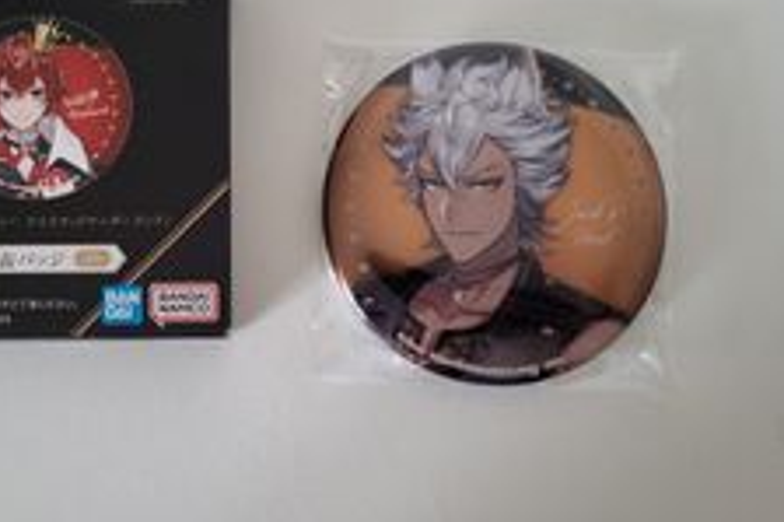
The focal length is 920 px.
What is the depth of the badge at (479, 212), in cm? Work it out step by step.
Edges: (321, 212), (668, 212)
Actual span ≈ 7.6 cm
Apparent span = 668 - 321 = 347 px
Depth = focal length × actual span / apparent span = 920 × 7.6 / 347 = 20.1 cm
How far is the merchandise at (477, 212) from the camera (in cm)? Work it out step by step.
Edges: (321, 212), (668, 212)
Actual span ≈ 7.6 cm
Apparent span = 668 - 321 = 347 px
Depth = focal length × actual span / apparent span = 920 × 7.6 / 347 = 20.1 cm
